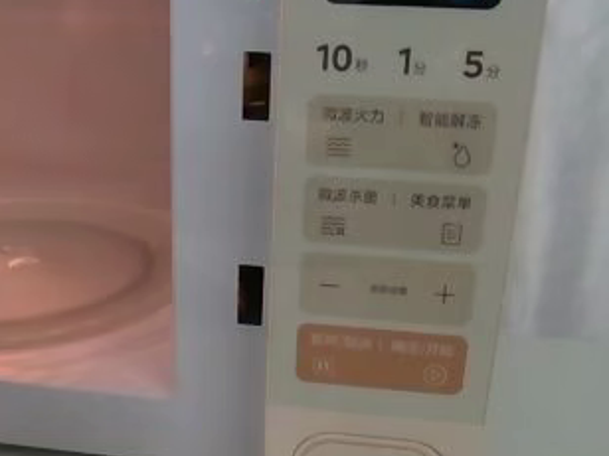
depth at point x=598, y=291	59.9 centimeters
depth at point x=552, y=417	41.4 centimeters
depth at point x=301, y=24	24.3 centimeters
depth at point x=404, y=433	28.1 centimeters
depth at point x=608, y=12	53.6 centimeters
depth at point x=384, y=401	27.7 centimeters
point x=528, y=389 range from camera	44.1 centimeters
